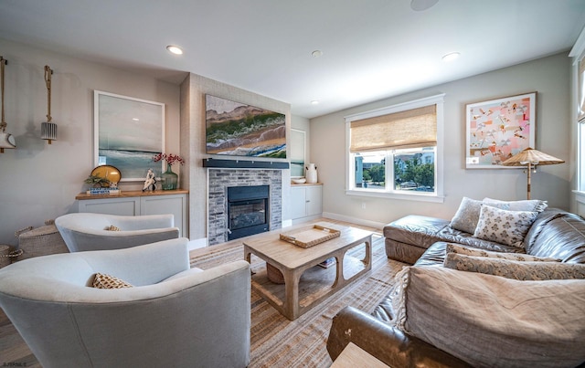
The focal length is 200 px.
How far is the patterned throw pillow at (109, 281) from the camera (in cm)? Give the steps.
Edge pixels: (92, 278), (132, 287)
Real size ~ 19.0 cm
Apparent size = sqrt((132 - 92)**2 + (287 - 278)**2) = 41 px
Depth = focal length * real size / apparent size = 200 * 19.0 / 41 = 92.7 cm
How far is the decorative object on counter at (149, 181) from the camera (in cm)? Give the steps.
Edge pixels: (151, 168), (145, 191)
Real size ~ 33.8 cm
Apparent size = sqrt((151 - 145)**2 + (191 - 168)**2) = 24 px
Depth = focal length * real size / apparent size = 200 * 33.8 / 24 = 281.7 cm
